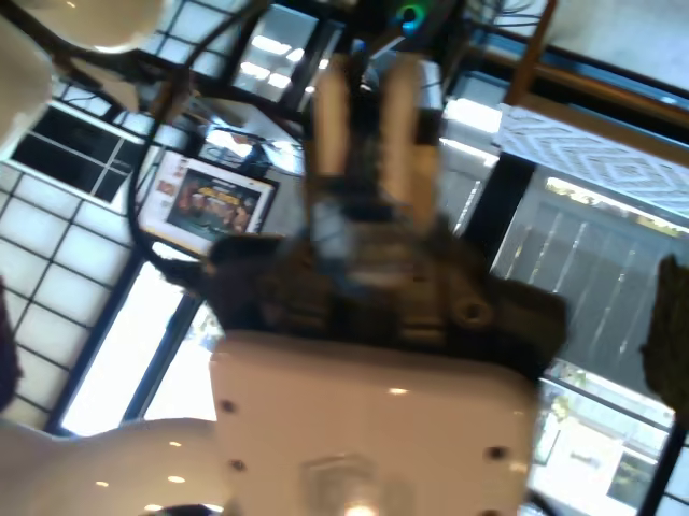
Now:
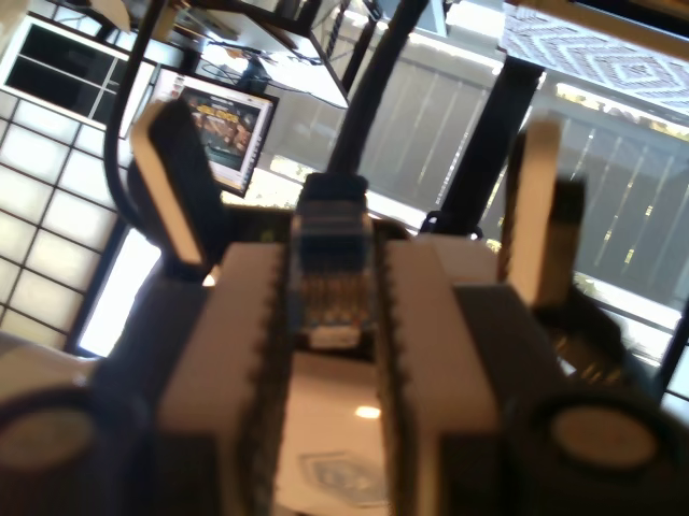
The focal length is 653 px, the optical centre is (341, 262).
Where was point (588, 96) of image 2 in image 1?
[577, 190]
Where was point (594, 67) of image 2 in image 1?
[586, 165]
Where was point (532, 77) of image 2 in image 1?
[525, 172]
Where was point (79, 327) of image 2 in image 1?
[63, 404]
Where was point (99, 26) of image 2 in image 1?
[108, 106]
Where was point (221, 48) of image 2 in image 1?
[226, 134]
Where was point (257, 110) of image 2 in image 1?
[258, 193]
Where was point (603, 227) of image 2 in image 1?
[594, 320]
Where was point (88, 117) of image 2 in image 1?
[90, 194]
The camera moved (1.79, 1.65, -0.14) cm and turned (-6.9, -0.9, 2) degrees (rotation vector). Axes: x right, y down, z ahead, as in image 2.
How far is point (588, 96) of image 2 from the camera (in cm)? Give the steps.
Same point in image 1: (577, 190)
Lens distortion: small
With the camera's turn undone = (577, 190) rotated by (6.9, 0.9, -2) degrees = (590, 100)
Parallax in y = 100 - 96 = 4 px, too small to triangulate
Depth ≈ 306.8 cm
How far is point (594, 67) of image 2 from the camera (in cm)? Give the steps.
Same point in image 1: (586, 165)
Lens distortion: small
With the camera's turn undone = (586, 165) rotated by (6.9, 0.9, -2) degrees = (599, 73)
Parallax in y = 73 - 67 = 6 px, too small to triangulate
Depth ≈ 200.4 cm
